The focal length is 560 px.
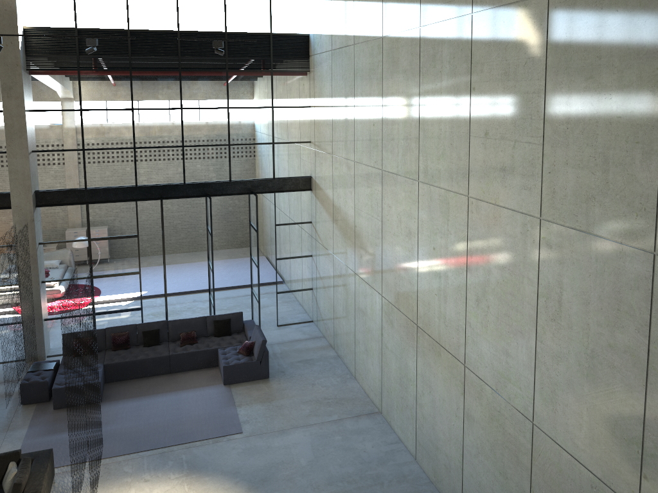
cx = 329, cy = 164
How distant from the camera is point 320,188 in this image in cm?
1350

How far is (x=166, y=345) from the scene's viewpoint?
1241 centimetres

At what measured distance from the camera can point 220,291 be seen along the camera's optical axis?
1708cm

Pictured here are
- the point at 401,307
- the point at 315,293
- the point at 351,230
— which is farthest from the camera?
the point at 315,293

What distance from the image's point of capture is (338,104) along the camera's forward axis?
12.0 metres

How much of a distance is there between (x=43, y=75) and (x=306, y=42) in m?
5.96

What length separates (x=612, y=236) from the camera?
16.3ft

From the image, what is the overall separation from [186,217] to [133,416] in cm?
1130

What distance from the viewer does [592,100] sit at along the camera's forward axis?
513 centimetres

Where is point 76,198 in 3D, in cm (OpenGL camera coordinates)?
(-568, -76, -1266)

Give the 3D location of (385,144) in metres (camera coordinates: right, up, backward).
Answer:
(0.98, 0.35, -9.67)

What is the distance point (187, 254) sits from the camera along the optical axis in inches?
834

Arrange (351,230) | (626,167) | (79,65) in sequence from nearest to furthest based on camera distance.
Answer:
(626,167) → (351,230) → (79,65)

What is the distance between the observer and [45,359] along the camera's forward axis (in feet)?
41.8

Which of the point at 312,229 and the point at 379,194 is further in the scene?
the point at 312,229

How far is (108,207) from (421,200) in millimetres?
7812

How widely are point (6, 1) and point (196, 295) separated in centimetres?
936

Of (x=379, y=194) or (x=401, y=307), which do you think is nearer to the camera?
(x=401, y=307)

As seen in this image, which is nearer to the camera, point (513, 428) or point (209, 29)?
point (513, 428)

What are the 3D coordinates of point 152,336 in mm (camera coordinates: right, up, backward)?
(-3878, -3796, -12395)

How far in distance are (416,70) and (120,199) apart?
7905 mm

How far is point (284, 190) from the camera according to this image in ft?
46.3

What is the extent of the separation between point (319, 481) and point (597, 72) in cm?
717
